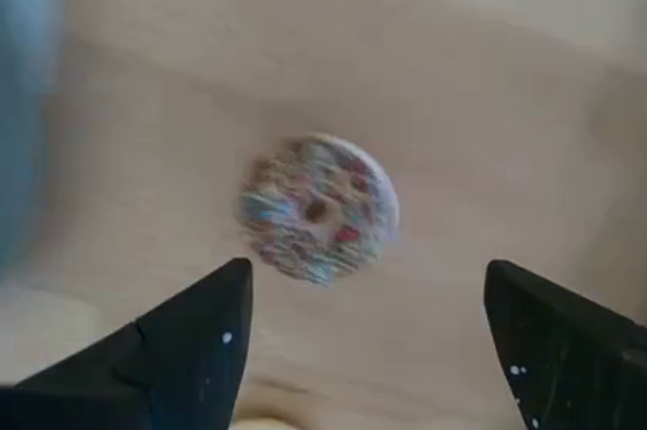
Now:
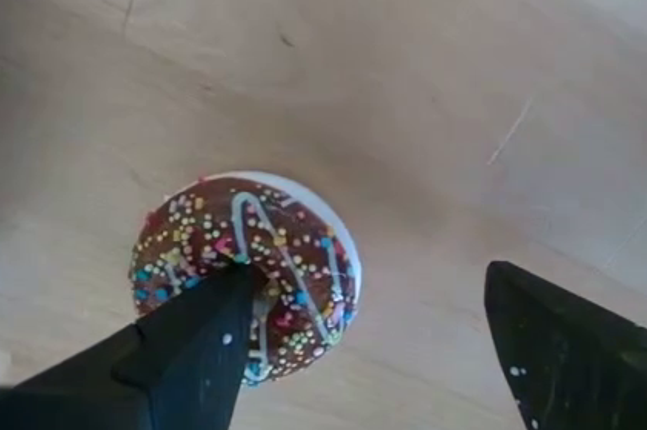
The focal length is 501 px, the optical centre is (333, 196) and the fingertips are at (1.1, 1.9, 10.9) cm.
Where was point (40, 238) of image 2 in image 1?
[118, 217]
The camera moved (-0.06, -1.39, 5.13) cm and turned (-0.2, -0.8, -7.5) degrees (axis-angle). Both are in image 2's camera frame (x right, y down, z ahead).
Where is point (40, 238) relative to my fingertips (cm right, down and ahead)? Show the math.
In image 1: (118, 217)
Lens distortion: small
With the camera's turn undone = (118, 217) rotated by (0.2, 0.8, 7.5) degrees = (125, 188)
Shift in x = 125 - 40 = 85 px
Pixels from centre = 125 - 333 = -208 px
Depth = (focal length * move right - pixels from centre * move ahead) / shift = (501 * (-0.06) - (-208) * 5.13) / 85 = (-30.06 - (-1067.04)) / 85 = 1036.98 / 85 = 12.2 cm
Right of the camera = (x - centre x) * depth / focal length = (40 - 333) * 12.2 / 501 = -7.1 cm
Down from the camera = (y - centre y) * depth / focal length = (238 - 196) * 12.2 / 501 = 1.0 cm
Offset = (right, down, depth) - fingertips = (-7.1, 1.0, 12.2) - (1.1, 1.9, 10.9) = (-8.2, -0.9, 1.3) cm
Between the fingers? no
